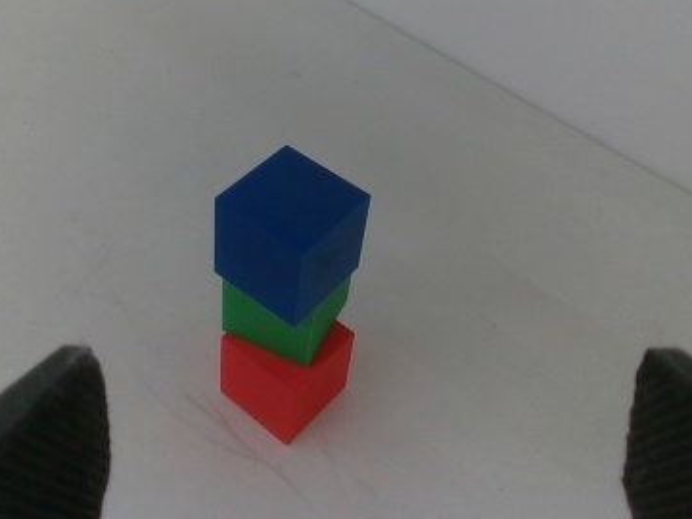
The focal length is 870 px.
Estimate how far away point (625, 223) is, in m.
0.61
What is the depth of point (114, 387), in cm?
47.8
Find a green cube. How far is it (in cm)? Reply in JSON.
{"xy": [248, 320], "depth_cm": 42.9}
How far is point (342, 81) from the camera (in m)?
0.69
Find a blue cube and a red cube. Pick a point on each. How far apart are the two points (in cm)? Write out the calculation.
Blue cube: pixel (292, 211), depth ≈ 38.7 cm
Red cube: pixel (282, 391), depth ≈ 43.8 cm
Offset across the image ≈ 9.3 cm
Depth offset = 43.8 − 38.7 = 5.1 cm
Total distance = √(offset across the image² + depth offset²) = √(9.3² + 5.1²) = 10.6 cm
